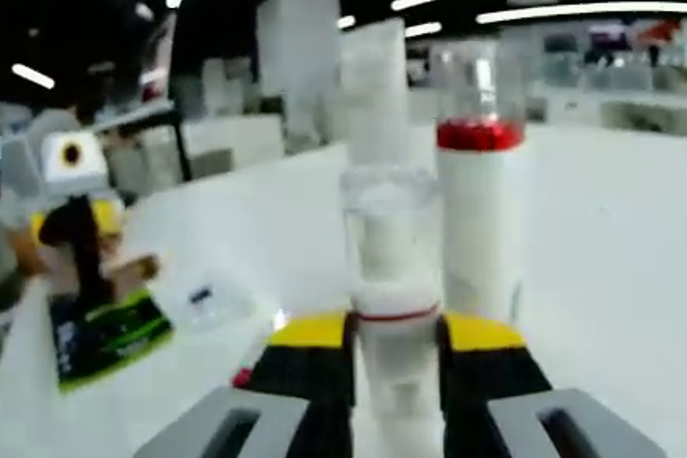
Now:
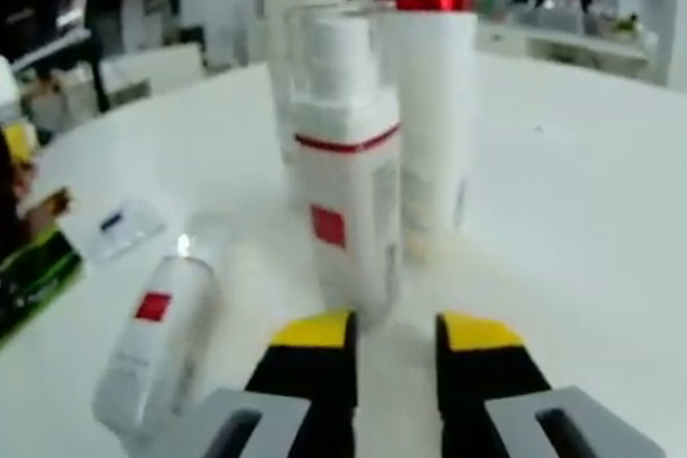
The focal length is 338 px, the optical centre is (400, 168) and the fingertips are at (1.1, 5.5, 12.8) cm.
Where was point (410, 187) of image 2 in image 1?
[466, 293]
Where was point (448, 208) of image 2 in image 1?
[502, 309]
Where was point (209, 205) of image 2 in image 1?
[292, 288]
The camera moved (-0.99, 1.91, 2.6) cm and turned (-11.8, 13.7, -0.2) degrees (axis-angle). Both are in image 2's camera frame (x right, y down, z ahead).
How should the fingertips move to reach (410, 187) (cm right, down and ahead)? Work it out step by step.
Same point in image 1: (466, 293)
Lens distortion: too large to triangulate
Depth ≈ 14.6 cm
Right of the camera = (x − centre x) × depth ÷ focal length = (410 − 400) × 14.6 ÷ 338 = 0.4 cm
Down from the camera = (y − centre y) × depth ÷ focal length = (187 − 168) × 14.6 ÷ 338 = 0.8 cm
Offset = (right, down, depth) − fingertips = (0.4, 0.8, 14.6) − (1.1, 5.5, 12.8) = (-0.7, -4.7, 1.8) cm
Between the fingers? no
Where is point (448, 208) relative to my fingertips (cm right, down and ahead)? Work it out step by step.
Same point in image 1: (502, 309)
Lens distortion: too large to triangulate
Depth ≈ 15.2 cm
Right of the camera = (x − centre x) × depth ÷ focal length = (448 − 400) × 15.2 ÷ 338 = 2.2 cm
Down from the camera = (y − centre y) × depth ÷ focal length = (208 − 168) × 15.2 ÷ 338 = 1.8 cm
Offset = (right, down, depth) − fingertips = (2.2, 1.8, 15.2) − (1.1, 5.5, 12.8) = (1.1, -3.7, 2.4) cm
Between the fingers? no
